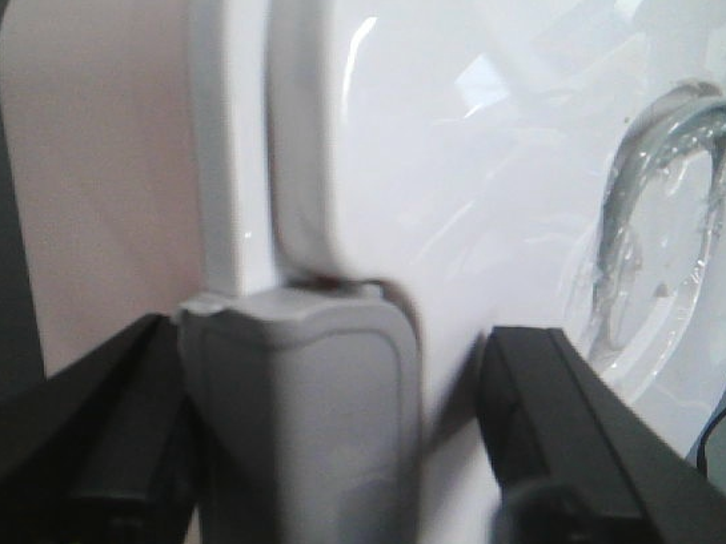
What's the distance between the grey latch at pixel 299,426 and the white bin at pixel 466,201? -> About 4.7 cm
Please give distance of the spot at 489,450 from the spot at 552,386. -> About 1.6 cm
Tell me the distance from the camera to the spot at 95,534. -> About 7.3 cm
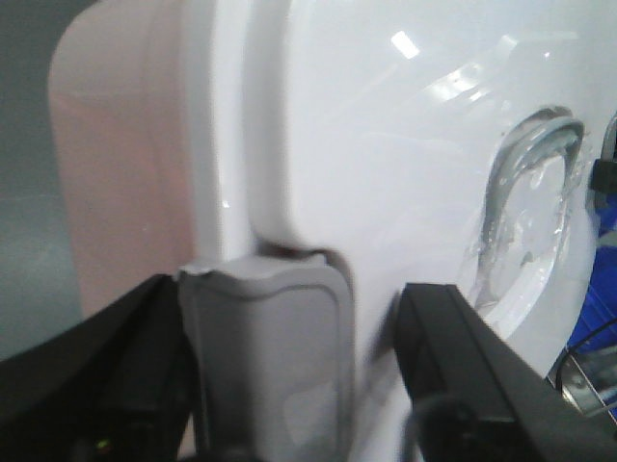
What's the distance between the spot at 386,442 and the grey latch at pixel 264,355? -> About 6.5 cm
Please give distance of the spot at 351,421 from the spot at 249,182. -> About 6.1 cm
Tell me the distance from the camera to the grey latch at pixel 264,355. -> About 8.3 cm
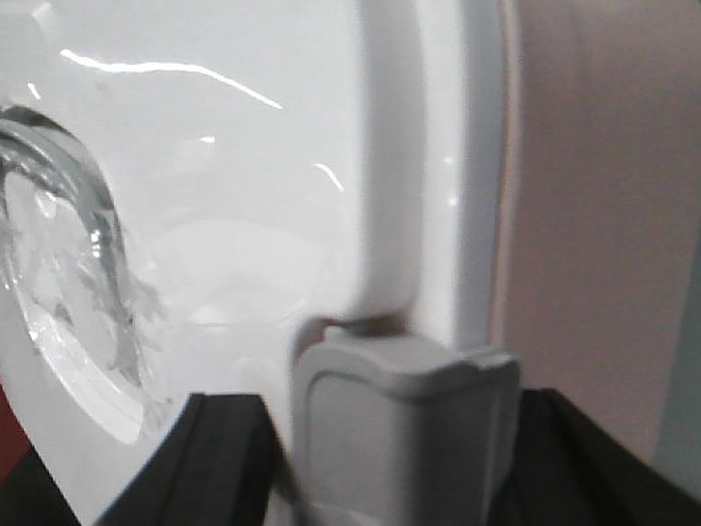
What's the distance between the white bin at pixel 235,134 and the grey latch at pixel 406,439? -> About 5.6 cm
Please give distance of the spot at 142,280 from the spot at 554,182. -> About 9.7 cm
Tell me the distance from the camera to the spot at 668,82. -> About 10.6 cm
